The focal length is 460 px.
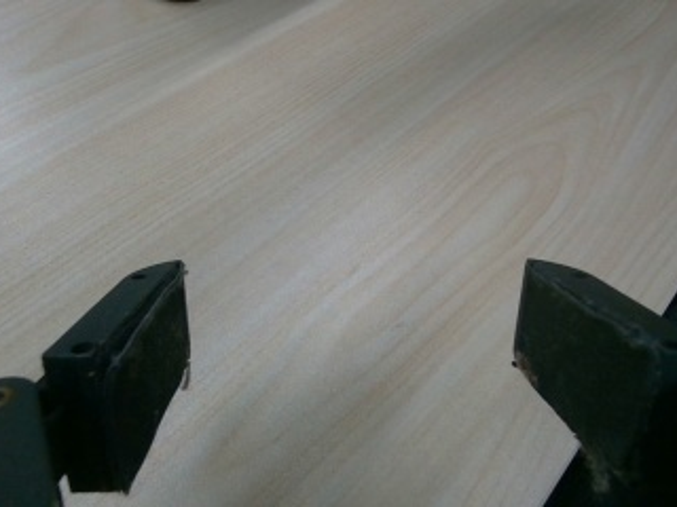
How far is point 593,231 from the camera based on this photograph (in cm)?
17.2

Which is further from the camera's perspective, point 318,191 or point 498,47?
point 498,47

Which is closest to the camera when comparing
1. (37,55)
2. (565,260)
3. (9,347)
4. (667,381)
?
(667,381)

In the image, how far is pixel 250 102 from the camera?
7.48 inches

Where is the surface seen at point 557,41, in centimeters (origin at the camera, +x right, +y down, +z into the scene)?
(11.0, -10.7, 23.5)

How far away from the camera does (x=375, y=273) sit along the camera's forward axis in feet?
0.50

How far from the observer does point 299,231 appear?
15.8 cm

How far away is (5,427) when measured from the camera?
5.4 centimetres

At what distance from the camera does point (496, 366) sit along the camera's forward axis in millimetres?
141

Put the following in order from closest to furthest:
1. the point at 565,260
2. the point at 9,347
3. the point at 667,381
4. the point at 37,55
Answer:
1. the point at 667,381
2. the point at 9,347
3. the point at 565,260
4. the point at 37,55

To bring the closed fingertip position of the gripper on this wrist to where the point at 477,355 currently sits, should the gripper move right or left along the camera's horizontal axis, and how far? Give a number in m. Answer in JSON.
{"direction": "right", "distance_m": 0.038}

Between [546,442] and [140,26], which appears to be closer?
[546,442]

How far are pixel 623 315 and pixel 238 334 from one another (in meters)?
0.10

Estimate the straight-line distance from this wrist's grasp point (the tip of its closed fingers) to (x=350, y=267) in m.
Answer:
0.04

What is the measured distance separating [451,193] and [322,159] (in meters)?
0.05

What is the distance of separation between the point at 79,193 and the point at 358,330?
10.9 centimetres

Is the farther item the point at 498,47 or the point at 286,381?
the point at 498,47

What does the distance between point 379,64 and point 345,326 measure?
0.13 metres

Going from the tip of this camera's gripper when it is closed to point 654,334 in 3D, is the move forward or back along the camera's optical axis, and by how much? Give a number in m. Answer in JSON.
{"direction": "back", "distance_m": 0.047}

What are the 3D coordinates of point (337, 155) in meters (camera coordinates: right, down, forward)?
(-0.001, -0.038, 0.179)

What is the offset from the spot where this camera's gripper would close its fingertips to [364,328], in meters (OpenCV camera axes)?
(0.004, 0.016, 0.029)

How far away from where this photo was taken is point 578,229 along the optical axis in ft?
0.56

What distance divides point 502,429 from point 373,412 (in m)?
0.04

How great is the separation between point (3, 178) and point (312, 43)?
0.14m

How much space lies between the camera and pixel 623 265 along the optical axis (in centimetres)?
16.5

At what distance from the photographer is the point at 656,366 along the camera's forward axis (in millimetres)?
63

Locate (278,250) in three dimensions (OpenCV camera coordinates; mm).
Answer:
(-20, -1, 154)
